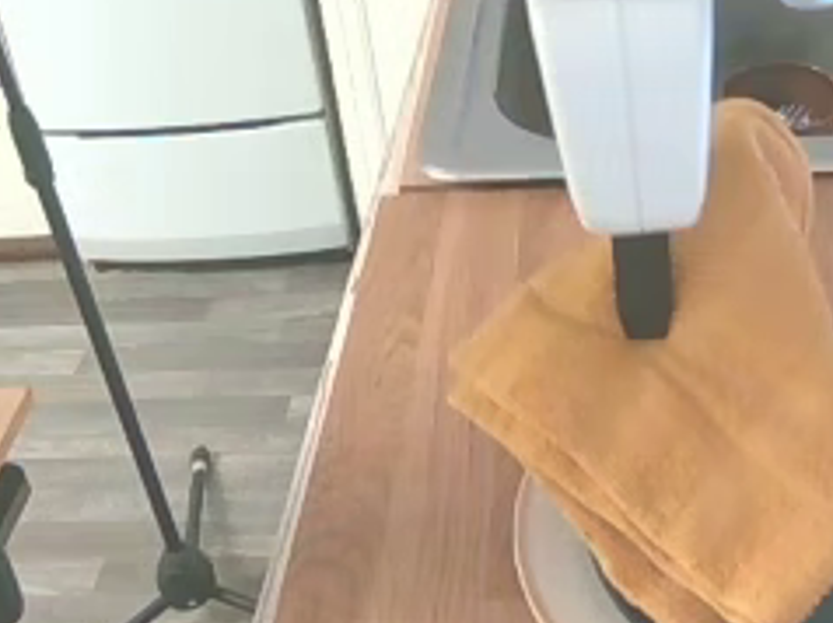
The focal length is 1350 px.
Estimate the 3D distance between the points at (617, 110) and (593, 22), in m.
0.026
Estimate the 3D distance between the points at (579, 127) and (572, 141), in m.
0.005
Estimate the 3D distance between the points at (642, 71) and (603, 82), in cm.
1.1
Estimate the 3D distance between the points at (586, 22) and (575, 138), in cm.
3.3
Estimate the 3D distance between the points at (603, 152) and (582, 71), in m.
0.025
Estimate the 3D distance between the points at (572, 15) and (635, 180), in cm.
5.1
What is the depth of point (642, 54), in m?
0.374
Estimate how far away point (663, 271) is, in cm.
50.3
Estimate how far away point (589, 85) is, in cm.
37.8
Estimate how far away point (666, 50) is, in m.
0.374
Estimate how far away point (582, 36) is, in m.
0.376
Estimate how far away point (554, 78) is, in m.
0.379
